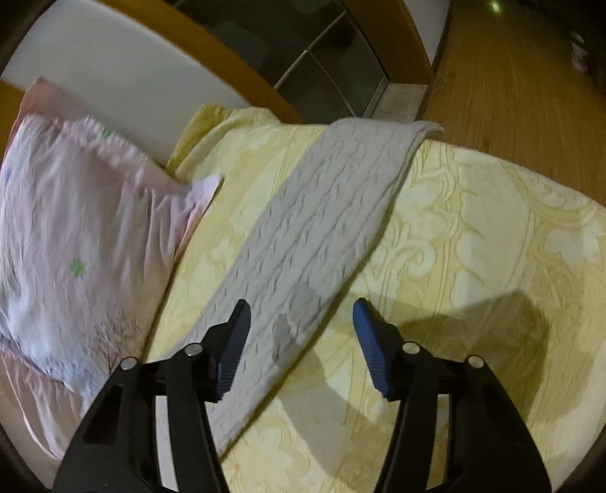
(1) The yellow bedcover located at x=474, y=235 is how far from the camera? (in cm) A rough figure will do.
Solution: 7
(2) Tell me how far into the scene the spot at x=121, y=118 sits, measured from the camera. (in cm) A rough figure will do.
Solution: 22
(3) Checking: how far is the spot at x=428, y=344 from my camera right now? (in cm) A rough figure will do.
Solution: 7
